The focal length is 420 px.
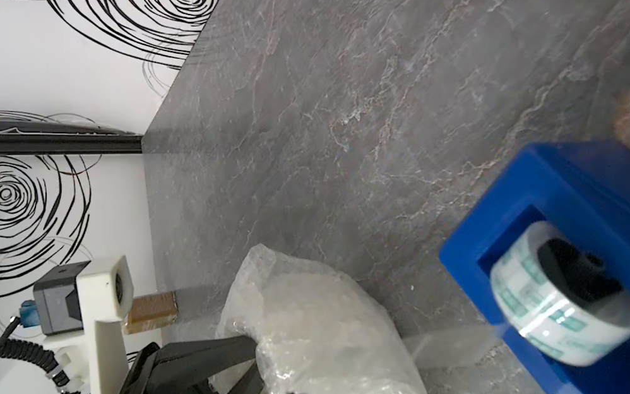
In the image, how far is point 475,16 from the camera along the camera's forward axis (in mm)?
231

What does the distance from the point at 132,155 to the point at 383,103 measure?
2.407 feet

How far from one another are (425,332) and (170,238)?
0.526 m

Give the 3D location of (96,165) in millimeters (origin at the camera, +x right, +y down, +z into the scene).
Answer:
(-453, -61, 838)

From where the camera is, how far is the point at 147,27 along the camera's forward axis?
58.2cm

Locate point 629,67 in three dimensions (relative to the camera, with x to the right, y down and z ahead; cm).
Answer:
(12.5, -4.9, 18.0)

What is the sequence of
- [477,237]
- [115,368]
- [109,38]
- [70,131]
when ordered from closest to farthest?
[477,237] → [115,368] → [109,38] → [70,131]

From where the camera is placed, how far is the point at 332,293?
27.5 centimetres

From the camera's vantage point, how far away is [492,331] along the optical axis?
237 millimetres

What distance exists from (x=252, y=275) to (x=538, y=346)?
17.7 centimetres

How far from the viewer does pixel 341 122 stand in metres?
0.324

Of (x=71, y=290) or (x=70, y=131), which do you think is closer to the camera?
(x=71, y=290)

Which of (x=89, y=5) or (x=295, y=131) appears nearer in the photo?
(x=295, y=131)

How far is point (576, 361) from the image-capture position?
13.6cm

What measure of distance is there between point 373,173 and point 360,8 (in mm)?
110

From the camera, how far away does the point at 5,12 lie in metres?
0.500

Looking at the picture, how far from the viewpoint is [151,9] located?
0.551m

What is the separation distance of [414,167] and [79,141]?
2.534ft

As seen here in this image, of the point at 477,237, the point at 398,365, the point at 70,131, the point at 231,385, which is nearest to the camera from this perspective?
the point at 477,237

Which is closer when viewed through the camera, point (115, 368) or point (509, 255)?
point (509, 255)

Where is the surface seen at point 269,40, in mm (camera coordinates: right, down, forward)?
(-46, -144, 407)

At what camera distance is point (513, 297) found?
0.446 ft
